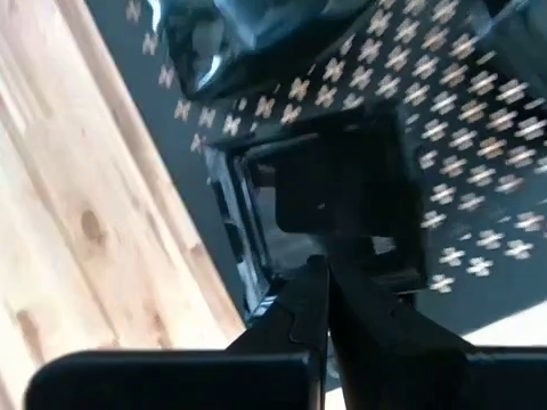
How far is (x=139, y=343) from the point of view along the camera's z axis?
1.112 ft

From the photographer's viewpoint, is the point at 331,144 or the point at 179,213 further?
the point at 179,213

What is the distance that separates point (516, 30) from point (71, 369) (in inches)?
6.47

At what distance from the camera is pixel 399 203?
139mm

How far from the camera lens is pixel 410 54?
141 millimetres

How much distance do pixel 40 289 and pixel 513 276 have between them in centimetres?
38.3

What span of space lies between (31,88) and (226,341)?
0.289 metres

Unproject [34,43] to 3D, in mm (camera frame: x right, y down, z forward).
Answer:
(-216, -146, 346)

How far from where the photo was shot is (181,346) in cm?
33.1

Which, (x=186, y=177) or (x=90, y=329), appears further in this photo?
(x=90, y=329)

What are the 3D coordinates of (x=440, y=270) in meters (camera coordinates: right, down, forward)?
(0.066, 0.026, 0.142)

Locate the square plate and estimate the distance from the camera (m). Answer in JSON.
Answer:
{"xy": [340, 194], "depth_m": 0.140}

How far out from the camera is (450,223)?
5.55 inches

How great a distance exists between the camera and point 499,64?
134mm

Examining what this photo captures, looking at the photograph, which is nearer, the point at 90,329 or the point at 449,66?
the point at 449,66

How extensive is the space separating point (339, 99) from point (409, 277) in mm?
76

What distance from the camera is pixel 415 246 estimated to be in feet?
0.462

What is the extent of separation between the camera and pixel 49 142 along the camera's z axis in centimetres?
34.7
